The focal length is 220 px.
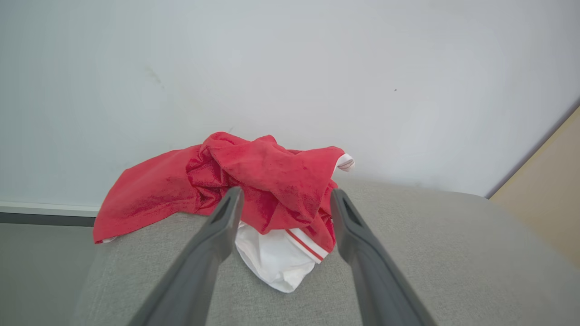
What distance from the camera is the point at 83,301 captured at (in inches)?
8.21

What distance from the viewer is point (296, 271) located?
220 mm

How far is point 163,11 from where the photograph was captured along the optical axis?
1.163ft

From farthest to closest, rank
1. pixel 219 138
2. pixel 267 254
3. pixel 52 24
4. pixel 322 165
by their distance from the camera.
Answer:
pixel 52 24 → pixel 219 138 → pixel 267 254 → pixel 322 165

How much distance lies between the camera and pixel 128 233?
0.257m

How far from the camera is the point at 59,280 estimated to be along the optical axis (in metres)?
0.457

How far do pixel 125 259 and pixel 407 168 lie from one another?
2.534 ft

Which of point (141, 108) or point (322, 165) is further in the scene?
point (141, 108)

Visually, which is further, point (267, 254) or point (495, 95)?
point (495, 95)

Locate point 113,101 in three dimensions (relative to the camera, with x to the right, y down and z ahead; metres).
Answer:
(-0.336, -0.151, 0.415)

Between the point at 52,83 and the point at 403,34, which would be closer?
the point at 52,83

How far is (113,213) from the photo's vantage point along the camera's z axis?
0.254m

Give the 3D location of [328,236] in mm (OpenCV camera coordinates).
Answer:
(41, 59, 228)

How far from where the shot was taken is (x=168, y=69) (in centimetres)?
40.8

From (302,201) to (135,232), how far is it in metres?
0.207

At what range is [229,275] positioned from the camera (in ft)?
0.750

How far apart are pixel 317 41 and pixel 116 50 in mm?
365

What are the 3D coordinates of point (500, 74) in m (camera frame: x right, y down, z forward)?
(0.596, -0.296, 0.587)

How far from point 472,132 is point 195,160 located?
853mm

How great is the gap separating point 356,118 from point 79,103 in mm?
593

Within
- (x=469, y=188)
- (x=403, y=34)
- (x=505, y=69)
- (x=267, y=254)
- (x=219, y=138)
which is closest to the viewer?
(x=267, y=254)

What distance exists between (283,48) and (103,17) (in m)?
0.303

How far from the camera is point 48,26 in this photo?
32.3cm
